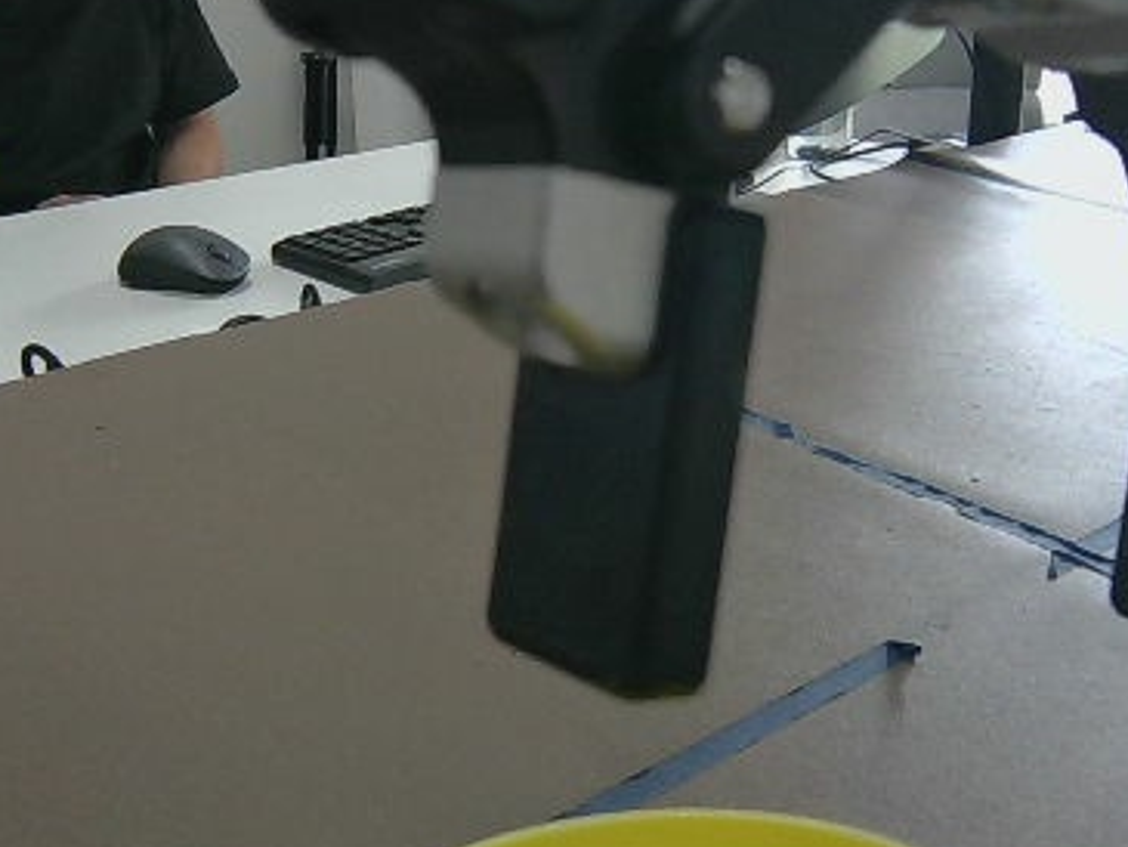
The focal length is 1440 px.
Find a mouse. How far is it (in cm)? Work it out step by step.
Location: (177, 255)
Edges: (122, 259), (248, 259)
Size in the image = 248 - 122 = 126 px
Physical size ≈ 9.6 cm
Depth = focal length * physical size / size in the image = 1440 * 9.6 / 126 = 109.7 cm
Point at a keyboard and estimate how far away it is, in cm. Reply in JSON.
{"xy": [375, 251], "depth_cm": 110.9}
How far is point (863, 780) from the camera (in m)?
0.376
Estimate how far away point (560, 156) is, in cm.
11.7
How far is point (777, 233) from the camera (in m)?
0.853
